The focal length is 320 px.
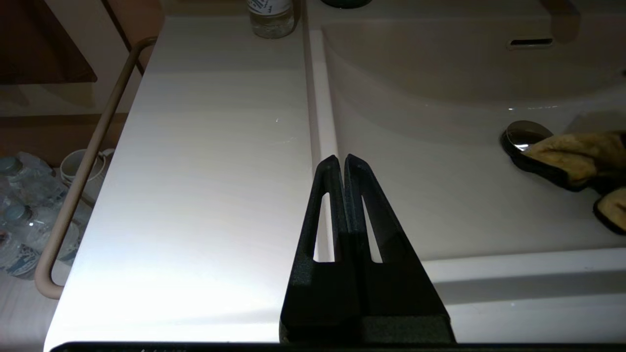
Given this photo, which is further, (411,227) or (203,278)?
(411,227)

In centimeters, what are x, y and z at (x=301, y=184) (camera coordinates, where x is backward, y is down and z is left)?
(-32.4, 0.4, 1.1)

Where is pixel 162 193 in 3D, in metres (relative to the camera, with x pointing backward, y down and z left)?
(-0.310, 0.013, 0.147)

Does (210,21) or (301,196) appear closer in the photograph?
(301,196)

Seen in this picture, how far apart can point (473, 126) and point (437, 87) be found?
79 millimetres

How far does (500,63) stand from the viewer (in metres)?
0.457

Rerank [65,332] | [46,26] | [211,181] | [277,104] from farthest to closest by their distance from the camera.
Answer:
[46,26]
[277,104]
[211,181]
[65,332]

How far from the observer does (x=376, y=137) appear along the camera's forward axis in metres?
0.416

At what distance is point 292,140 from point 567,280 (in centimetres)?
27.5

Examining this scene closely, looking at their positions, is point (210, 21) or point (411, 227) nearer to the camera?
point (411, 227)

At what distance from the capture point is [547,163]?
0.409m

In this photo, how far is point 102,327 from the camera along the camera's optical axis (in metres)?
0.238

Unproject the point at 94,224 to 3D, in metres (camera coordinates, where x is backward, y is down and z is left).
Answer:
(-0.288, 0.040, 0.199)

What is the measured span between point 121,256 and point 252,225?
0.373 ft

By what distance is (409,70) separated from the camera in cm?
45.6

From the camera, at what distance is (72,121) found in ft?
2.243

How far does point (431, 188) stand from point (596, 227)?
0.648ft

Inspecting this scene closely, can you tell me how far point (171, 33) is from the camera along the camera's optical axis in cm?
48.2

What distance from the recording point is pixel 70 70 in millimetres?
553

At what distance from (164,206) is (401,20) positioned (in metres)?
0.367

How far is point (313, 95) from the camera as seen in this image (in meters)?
0.342

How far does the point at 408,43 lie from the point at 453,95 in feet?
0.366

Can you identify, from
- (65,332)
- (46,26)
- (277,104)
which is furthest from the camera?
(46,26)
